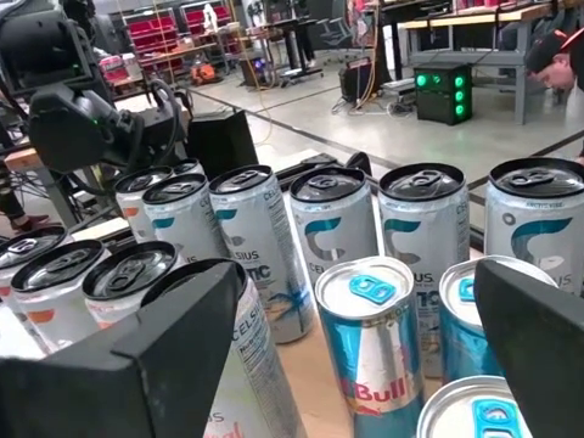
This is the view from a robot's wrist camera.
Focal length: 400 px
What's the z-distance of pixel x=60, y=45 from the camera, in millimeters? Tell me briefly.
Pixel x=60, y=45 sits 411 millimeters from the camera.

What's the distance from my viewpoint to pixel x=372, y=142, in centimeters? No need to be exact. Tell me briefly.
Looking through the camera, pixel x=372, y=142 is about 317 centimeters away.

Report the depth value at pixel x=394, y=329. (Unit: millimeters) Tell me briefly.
In camera coordinates, pixel x=394, y=329 has a depth of 186 millimeters.

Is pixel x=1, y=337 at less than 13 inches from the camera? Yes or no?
no

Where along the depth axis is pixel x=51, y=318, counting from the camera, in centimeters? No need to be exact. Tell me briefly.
The depth of pixel x=51, y=318 is 24 centimeters.

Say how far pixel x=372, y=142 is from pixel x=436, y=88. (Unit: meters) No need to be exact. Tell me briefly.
The segment joining pixel x=372, y=142 and pixel x=436, y=88 has a length of 0.74 meters.

